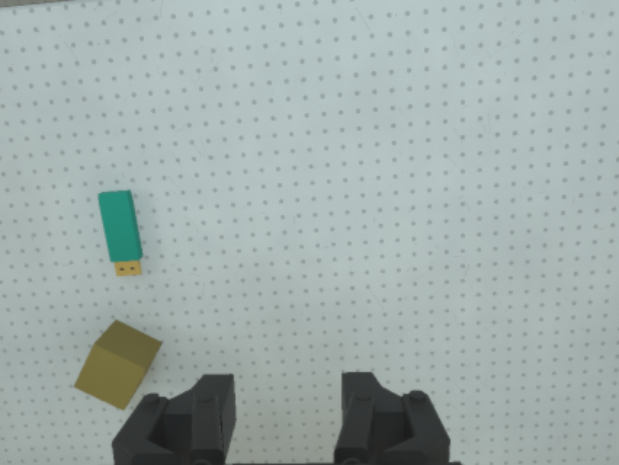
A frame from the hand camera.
**In terms of distance to the camera, which is greater: the plug at 121,231 or point 297,455?
Options: the plug at 121,231 | point 297,455**
point 297,455

**I want to know how far the cube at 118,365 is from the camera.
Options: 0.156 m | 0.289 m**
0.289 m

**Any idea how far the plug at 121,231 is from point 493,239?
Options: 0.449 m | 0.096 m | 0.207 m**
0.207 m

**Give me the direct distance from the cube at 118,365 to point 108,63.
Options: 0.162 m | 0.081 m | 0.041 m | 0.324 m**
0.162 m

**dist point 297,455 to point 76,345?
Options: 0.331 m | 0.155 m | 0.073 m**
0.155 m

